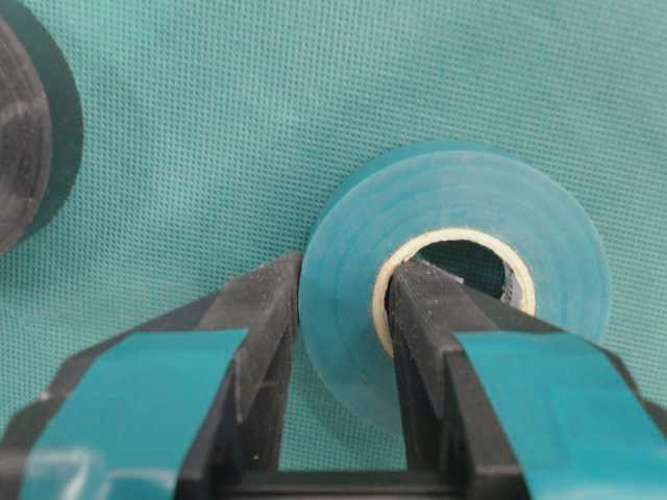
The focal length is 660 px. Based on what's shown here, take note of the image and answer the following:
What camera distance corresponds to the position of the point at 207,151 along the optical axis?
0.529 feet

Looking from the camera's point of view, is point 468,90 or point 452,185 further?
point 468,90

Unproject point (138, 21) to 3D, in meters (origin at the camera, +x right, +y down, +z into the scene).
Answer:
(-0.043, -0.052, 0.153)

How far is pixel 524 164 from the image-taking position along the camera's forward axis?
0.132 m

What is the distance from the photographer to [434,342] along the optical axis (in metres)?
0.099

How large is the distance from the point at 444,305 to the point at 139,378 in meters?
0.057

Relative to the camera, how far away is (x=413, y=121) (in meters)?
0.159

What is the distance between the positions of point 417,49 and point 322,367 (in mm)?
76

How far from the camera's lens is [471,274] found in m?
0.165

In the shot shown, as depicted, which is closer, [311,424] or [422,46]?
[422,46]

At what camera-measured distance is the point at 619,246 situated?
0.549 ft

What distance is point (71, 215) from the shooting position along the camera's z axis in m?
0.166

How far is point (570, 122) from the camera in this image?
15.9 cm

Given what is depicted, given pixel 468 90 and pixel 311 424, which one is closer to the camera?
pixel 468 90

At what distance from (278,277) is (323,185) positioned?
1.31 inches

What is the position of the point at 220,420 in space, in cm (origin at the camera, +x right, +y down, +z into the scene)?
(-1.2, 2.1, 7.8)

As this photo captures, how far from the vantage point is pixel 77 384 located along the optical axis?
0.084 meters

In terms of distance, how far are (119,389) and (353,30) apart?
0.104m

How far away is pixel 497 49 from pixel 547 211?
0.044m

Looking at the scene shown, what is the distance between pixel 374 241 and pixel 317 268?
1.3 centimetres

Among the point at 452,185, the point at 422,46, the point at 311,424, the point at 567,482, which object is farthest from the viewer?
the point at 311,424

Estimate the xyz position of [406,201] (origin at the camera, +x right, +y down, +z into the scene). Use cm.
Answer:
(1.7, -0.9, 13.4)

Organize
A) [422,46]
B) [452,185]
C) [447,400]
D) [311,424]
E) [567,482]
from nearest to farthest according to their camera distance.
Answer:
1. [567,482]
2. [447,400]
3. [452,185]
4. [422,46]
5. [311,424]
